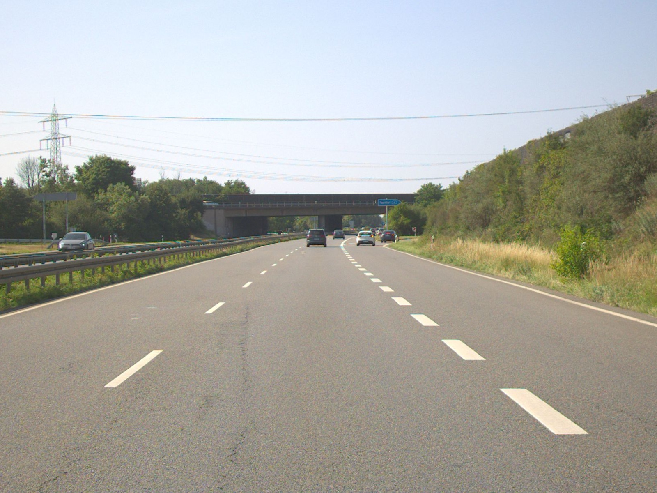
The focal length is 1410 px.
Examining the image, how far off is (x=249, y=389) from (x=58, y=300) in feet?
61.9

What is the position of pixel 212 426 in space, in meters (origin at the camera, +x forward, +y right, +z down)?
(10.97, -0.91, 1.40)

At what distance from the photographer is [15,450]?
979cm

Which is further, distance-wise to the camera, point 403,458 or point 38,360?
point 38,360

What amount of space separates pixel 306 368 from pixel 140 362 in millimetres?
2016

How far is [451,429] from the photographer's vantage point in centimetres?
1088

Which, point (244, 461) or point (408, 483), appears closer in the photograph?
point (408, 483)

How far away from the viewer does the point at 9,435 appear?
34.7 feet

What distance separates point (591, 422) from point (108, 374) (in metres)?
5.76

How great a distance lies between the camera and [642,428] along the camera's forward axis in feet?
36.0

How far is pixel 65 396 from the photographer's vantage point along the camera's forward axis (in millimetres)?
12960

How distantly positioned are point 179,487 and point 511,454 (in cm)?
241

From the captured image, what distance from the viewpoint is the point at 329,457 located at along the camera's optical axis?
953 cm

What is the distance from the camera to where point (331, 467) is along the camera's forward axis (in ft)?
29.7

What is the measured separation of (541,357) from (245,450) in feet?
26.9

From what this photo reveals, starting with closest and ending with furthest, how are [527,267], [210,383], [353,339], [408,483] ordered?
[408,483] < [210,383] < [353,339] < [527,267]

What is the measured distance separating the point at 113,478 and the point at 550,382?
22.0 feet

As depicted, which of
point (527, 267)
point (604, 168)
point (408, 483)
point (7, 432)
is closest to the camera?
point (408, 483)

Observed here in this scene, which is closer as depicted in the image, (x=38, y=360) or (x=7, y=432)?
(x=7, y=432)

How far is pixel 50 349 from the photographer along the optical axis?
1806 centimetres

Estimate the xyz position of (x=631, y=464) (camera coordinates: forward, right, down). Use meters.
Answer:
(9.34, 2.01, 1.43)

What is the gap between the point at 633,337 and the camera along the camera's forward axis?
20187 mm

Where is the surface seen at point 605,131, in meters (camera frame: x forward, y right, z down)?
(55.87, 10.98, -4.53)
